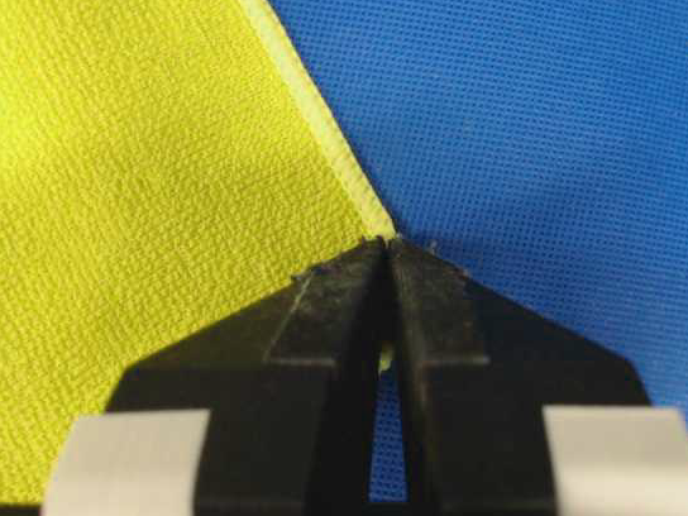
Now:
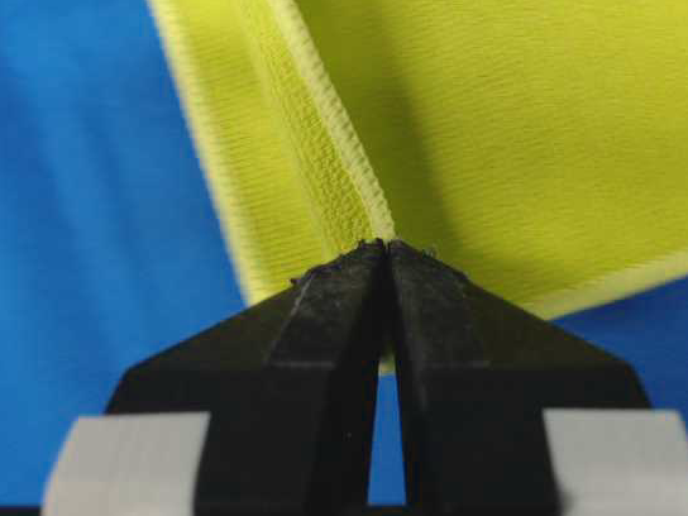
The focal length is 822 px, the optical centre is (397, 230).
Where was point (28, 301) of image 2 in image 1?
out of view
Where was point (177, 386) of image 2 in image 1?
on the gripper
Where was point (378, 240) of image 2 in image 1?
moved
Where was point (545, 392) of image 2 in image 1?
on the gripper
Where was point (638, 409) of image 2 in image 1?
on the gripper
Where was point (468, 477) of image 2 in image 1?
on the gripper
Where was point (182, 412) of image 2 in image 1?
on the gripper
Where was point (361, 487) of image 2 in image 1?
on the gripper
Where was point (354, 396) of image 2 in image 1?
on the gripper
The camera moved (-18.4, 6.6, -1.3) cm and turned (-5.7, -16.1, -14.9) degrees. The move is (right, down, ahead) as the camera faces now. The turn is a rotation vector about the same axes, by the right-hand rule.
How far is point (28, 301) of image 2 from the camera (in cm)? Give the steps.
In image 1: out of view, so can't triangulate
Estimated depth: about 21.0 cm
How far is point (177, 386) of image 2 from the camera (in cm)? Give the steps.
In image 1: it moves with the camera, so can't triangulate
Estimated depth: about 8.1 cm
